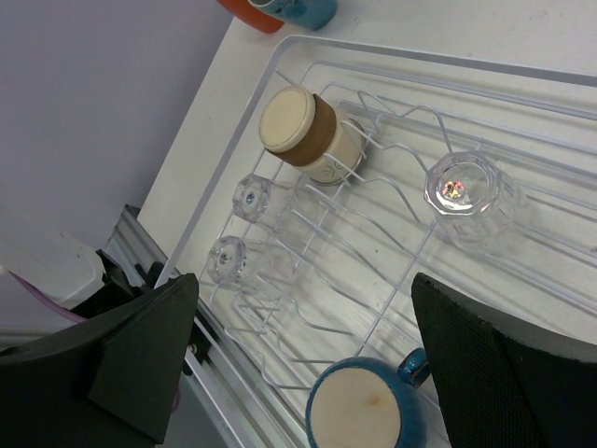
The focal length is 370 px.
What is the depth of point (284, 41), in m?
0.522
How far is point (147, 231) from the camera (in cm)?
65.2
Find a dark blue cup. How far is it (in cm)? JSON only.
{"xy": [359, 411], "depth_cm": 23.5}
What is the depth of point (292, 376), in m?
0.382
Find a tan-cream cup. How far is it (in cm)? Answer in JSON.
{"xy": [303, 131], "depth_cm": 31.5}
